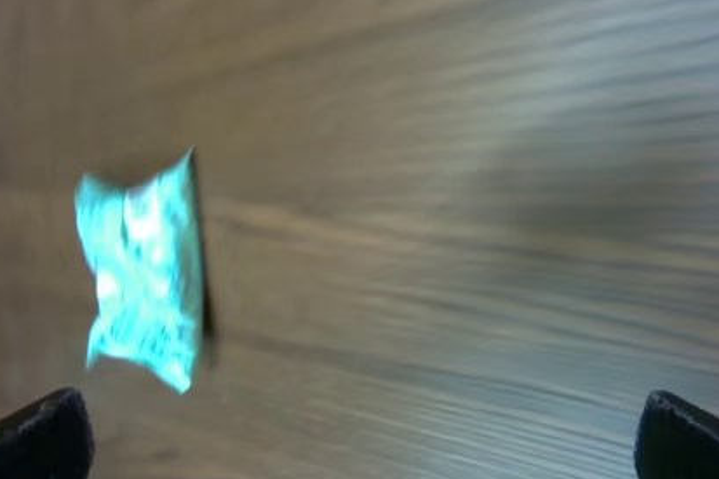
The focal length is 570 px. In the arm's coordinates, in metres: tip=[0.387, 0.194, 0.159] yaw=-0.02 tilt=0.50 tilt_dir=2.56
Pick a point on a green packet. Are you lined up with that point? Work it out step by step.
Green packet: pixel (140, 227)
Going straight down, the gripper lands at: (523, 241)
Offset right in the image ≈ -0.194 m
Offset up in the image ≈ -0.005 m, ignoring height (the point only appears above the landing spot because of the viewpoint)
Image right, in the arm's axes = (cos(yaw), sin(yaw)) = (cos(-0.02), sin(-0.02)) = (1.000, -0.020)
Image up, in the arm's axes = (-sin(yaw), cos(yaw)) = (0.020, 1.000)
Move = offset right × image right + offset up × image up = -0.194 × (1.000, -0.020) + (-0.005) × (0.020, 1.000) = (-0.194, -0.001) m
Target = tip + move = (0.387, 0.194) + (-0.194, -0.001) = (0.193, 0.193) m
Distance to move = √((-0.194)² + (-0.001)²) = 0.194 m
Lined up (within 0.02 m)? 0.194 ≥ 0.02, so no
